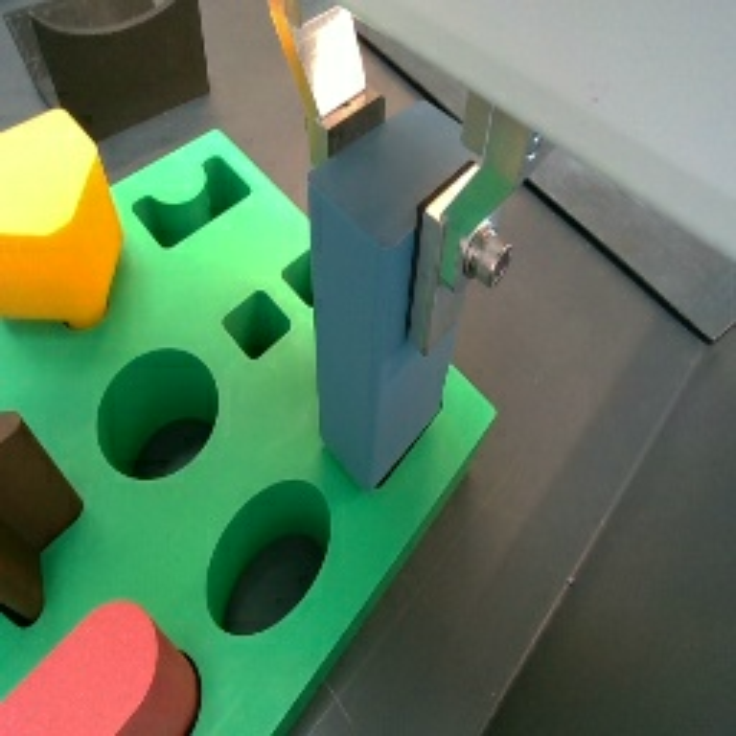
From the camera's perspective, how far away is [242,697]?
0.16 metres

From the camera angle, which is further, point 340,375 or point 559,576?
point 559,576

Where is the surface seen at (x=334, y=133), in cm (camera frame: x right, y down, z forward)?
(-0.7, -5.2, 13.1)

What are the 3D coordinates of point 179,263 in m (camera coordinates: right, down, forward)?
(-0.098, -0.044, 0.244)

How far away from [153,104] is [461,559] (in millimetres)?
360

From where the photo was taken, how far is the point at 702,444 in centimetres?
23.9

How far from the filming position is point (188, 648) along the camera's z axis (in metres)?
0.16

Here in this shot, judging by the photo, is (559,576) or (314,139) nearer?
(314,139)

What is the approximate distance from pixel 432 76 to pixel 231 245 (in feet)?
0.93

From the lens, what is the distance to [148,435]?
24.7 cm

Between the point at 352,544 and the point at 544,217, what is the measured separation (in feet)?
0.94

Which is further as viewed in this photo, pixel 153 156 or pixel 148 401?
pixel 153 156

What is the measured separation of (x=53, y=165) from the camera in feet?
0.64

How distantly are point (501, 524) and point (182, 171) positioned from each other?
24.8cm

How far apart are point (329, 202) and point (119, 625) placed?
0.10 metres

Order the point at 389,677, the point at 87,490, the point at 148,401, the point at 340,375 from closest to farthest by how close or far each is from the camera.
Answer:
the point at 340,375
the point at 87,490
the point at 389,677
the point at 148,401

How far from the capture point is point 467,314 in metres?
0.32

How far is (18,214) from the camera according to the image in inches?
7.07

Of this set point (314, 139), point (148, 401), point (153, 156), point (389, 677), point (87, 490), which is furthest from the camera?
point (153, 156)

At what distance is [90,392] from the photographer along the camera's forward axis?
0.669ft

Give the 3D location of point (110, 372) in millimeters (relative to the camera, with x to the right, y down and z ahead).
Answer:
(-117, 0, 210)

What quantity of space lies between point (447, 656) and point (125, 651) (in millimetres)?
153

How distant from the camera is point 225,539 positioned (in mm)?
188
